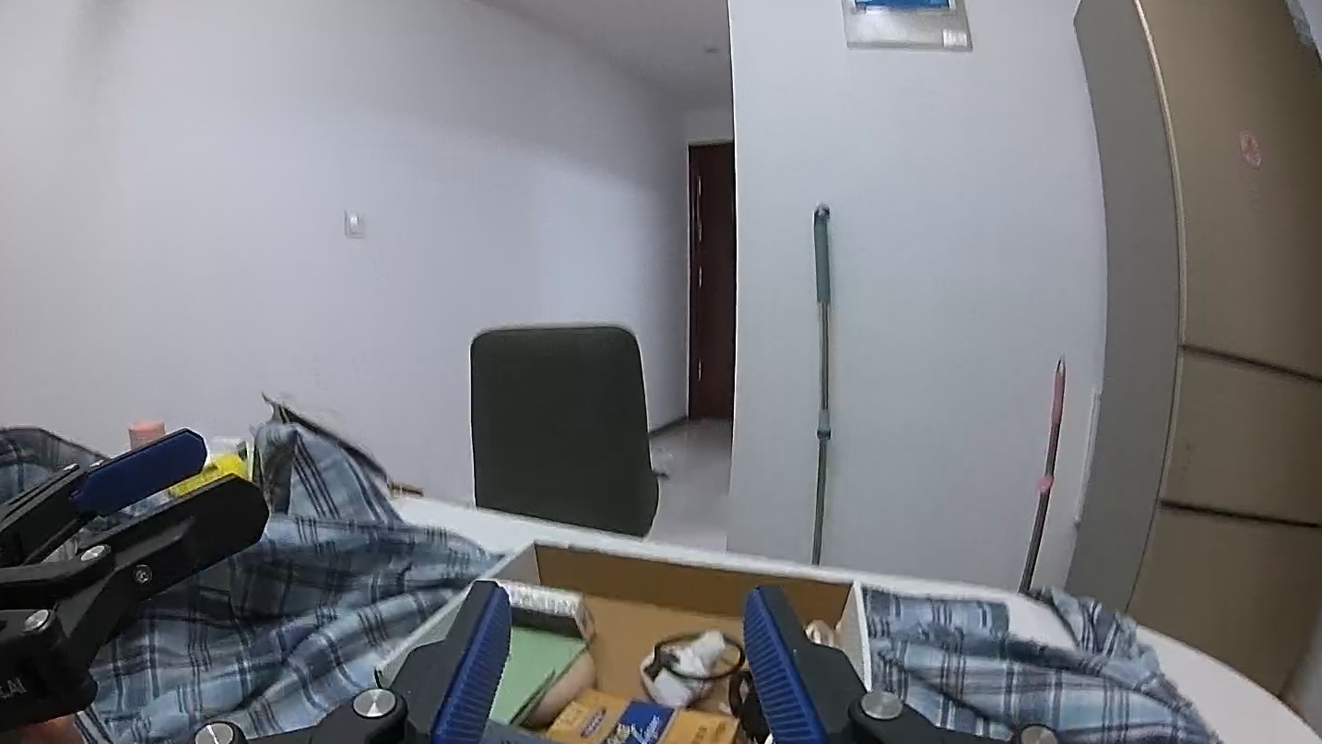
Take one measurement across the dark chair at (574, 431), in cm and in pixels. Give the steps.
Real size ≈ 38.5 cm
Edges: (471, 431), (648, 431)
Size in the image = 648 - 471 = 177 px
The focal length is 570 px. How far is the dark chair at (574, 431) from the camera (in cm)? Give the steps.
Depth = focal length · real size / size in the image = 570 · 38.5 / 177 = 124.0 cm
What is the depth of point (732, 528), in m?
1.539
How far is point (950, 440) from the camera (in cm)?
120.0
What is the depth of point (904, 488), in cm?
128.0
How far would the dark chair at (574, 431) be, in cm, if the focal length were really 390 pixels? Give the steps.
Depth = focal length · real size / size in the image = 390 · 38.5 / 177 = 84.8 cm
